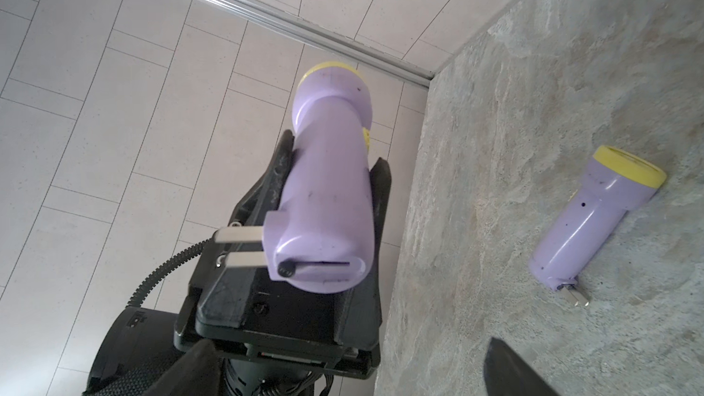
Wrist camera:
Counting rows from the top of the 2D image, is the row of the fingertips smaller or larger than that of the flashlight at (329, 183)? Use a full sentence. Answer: The row number is larger for the fingertips.
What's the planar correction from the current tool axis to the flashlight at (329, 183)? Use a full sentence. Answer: To center the flashlight at (329, 183) on the tool axis, the gripper moves 0.8cm left and 2.3cm up.
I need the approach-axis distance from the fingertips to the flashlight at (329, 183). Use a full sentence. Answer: Along the gripper's pointing direction, the flashlight lies ahead of the fingertips by 5.5cm.
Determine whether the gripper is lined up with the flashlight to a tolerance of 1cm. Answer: no
